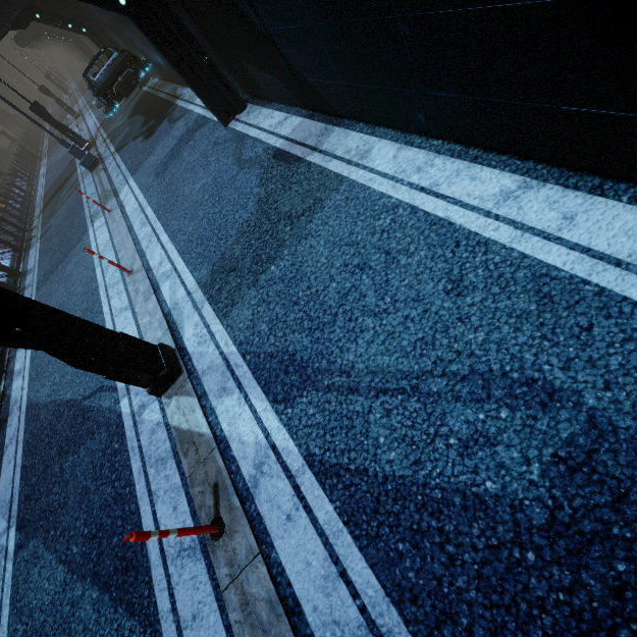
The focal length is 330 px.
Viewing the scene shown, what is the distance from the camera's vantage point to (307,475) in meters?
3.13

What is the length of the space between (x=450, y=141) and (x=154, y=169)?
29.0ft

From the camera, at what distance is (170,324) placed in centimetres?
561

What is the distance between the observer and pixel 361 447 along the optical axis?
2.96 meters

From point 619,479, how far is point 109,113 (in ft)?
54.0

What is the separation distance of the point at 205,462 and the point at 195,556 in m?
0.91

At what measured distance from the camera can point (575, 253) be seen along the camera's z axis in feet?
8.76

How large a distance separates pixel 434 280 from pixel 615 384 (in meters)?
1.59

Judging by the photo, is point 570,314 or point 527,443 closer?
point 527,443

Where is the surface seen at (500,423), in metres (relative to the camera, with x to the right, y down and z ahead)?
(1.38, 0.80, 2.47)

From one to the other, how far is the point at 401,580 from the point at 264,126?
299 inches

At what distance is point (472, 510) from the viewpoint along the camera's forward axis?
2343 millimetres

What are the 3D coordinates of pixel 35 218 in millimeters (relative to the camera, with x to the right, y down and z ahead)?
(-14413, -5087, 16700)

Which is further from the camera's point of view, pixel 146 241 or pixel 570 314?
pixel 146 241

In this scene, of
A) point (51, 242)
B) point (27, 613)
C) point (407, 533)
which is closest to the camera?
point (407, 533)

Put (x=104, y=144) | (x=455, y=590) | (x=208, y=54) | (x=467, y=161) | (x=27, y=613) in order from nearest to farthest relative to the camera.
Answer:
(x=455, y=590), (x=467, y=161), (x=27, y=613), (x=208, y=54), (x=104, y=144)

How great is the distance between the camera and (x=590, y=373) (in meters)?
2.30

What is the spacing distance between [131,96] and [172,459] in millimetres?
19309

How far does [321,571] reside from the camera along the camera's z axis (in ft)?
8.91

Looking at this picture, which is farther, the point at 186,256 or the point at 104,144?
the point at 104,144

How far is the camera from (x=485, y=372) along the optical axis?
8.74 feet

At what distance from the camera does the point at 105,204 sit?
35.3 feet

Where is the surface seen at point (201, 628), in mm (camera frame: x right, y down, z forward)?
(-1098, 2903, 3071)
